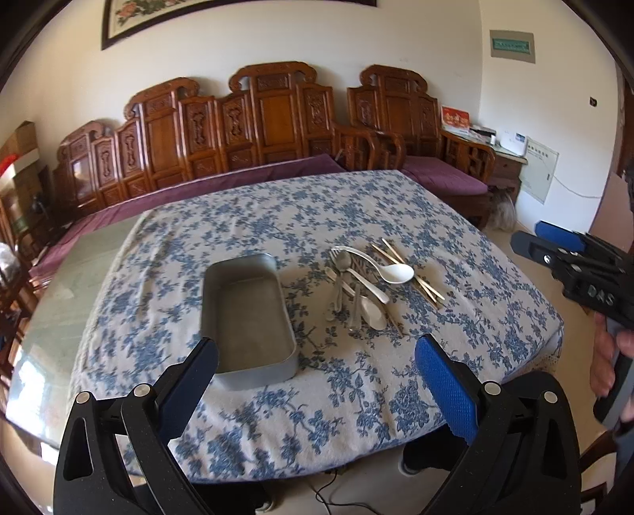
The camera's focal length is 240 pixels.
Estimate depth: the point at (402, 130).
Answer:
~138.9 cm.
How far is the point at (425, 136) to the empty tin at (247, 317)?
Answer:
~172.0 cm.
I need to know if the point at (399, 403) is closer than 60 cm to the camera. Write 1 for yes and 0 for no.
Answer:
1
Depth reading at the empty tin at (247, 317)?
Answer:
~37.4 cm.
Depth reading at the point at (291, 170)?
Answer:
~120.1 cm.
I'm checking: the point at (233, 241) further than 30 cm from the camera? Write 1 for yes and 0 for no.
Answer:
1
How far do you reckon the point at (458, 355) is from the point at (402, 130)?
Answer:
~156.9 cm.
Of the point at (425, 136) and the point at (273, 103), which is a longer way from the camera?
Answer:
The point at (425, 136).
